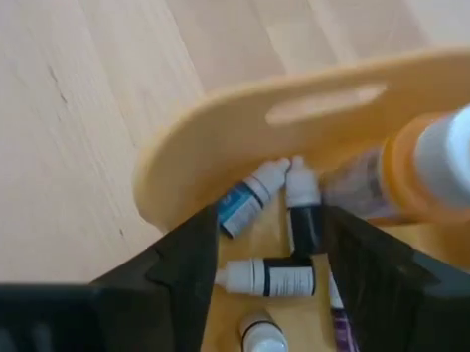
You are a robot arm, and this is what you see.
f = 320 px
what move, relative to the hand itself, reaches the larger orange-tipped bottle at (x=441, y=163)
Answer in centimeters.
Answer: The larger orange-tipped bottle at (x=441, y=163) is 4.3 cm to the right, 2.8 cm up and 1.5 cm back.
Fingertips to the tan-orange tray at (x=223, y=123): how far (centimeters)?
Answer: It measures 3.8 cm.
